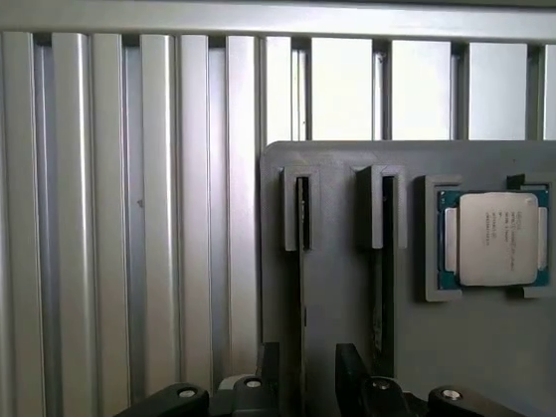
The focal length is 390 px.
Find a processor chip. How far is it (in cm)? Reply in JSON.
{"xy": [497, 234], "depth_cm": 17.5}
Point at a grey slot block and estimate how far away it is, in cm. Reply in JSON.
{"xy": [433, 183], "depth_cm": 17.6}
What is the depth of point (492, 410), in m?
0.093
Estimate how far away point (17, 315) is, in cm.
18.6
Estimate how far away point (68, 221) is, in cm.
18.6
